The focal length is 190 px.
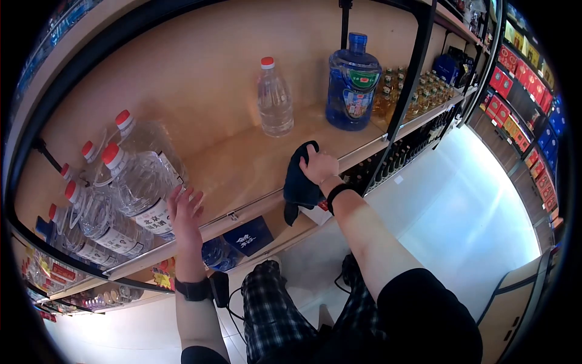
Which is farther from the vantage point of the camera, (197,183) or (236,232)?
(236,232)

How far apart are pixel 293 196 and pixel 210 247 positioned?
1.514 feet

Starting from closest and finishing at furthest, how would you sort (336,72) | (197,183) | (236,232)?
(336,72)
(197,183)
(236,232)

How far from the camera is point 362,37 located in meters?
0.417

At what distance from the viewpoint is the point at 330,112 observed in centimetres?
65.0

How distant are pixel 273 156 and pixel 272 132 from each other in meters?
0.114

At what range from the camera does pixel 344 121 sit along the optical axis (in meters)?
0.668

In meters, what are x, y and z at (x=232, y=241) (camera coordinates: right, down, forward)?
(-0.227, 0.273, 0.709)

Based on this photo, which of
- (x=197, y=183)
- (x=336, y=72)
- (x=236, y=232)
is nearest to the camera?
(x=336, y=72)

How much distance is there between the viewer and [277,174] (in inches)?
21.92

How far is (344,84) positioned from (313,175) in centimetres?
30.7

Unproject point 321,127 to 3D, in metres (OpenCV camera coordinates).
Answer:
(0.130, -0.182, 0.690)

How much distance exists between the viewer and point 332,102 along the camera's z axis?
61.1 centimetres

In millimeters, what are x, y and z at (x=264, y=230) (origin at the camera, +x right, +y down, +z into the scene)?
(-104, 247, 800)

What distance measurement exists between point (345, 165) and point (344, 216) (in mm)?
308

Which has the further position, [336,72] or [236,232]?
[236,232]

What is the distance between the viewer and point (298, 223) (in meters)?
1.006

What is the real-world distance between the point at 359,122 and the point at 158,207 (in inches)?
27.91

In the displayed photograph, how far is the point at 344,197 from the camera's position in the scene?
1.187ft

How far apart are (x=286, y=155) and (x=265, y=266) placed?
0.449 metres

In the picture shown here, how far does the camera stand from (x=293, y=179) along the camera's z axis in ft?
1.614

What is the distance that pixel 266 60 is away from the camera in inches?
17.85
